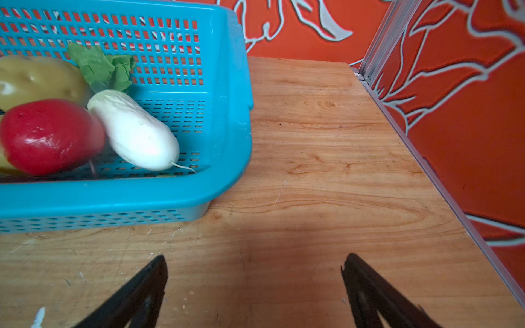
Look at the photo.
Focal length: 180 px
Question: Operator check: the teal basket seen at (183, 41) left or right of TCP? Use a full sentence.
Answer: Measured against the claw, the teal basket lies left.

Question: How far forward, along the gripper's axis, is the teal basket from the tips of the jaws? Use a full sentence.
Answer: The approach-axis offset between the TCP and the teal basket is 23 cm.

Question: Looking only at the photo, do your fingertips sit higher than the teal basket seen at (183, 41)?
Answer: No.

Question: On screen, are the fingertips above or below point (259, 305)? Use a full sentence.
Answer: In the picture, the fingertips are above point (259, 305).

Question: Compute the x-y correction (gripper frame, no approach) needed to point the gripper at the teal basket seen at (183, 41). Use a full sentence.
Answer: To center the teal basket seen at (183, 41) on the tool axis, the gripper moves 10 cm to the left and 11 cm up.

